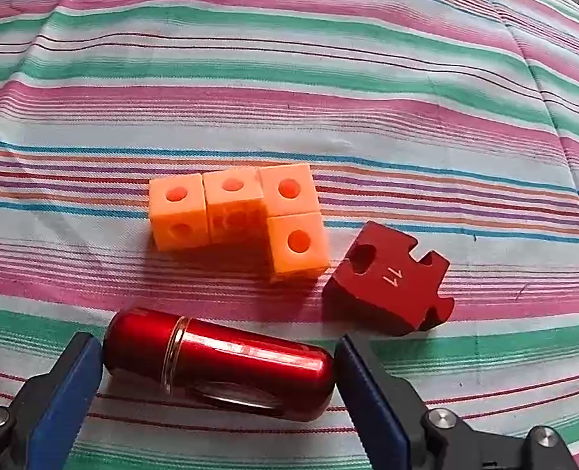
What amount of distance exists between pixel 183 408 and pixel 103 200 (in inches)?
3.51

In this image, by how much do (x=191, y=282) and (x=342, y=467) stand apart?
8.8 cm

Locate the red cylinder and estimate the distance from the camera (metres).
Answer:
(220, 364), 0.108 metres

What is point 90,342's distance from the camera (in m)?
0.099

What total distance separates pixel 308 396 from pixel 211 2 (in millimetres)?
216

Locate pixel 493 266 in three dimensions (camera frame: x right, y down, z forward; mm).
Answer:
(95, 14, 165)

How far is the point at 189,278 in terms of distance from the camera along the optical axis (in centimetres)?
14.2

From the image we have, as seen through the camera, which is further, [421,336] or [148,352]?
[421,336]

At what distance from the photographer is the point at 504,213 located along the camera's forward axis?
178mm

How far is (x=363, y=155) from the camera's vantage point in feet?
0.578

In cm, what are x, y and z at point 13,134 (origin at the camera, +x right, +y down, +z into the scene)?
(-13.1, -5.0, 15.3)

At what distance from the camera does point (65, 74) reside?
171 millimetres

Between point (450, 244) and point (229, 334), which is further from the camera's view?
point (450, 244)

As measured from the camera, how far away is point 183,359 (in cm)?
10.7

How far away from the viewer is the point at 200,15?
0.200 metres

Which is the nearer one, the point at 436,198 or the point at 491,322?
the point at 491,322

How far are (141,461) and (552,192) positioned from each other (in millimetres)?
237

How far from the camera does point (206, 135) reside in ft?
0.554
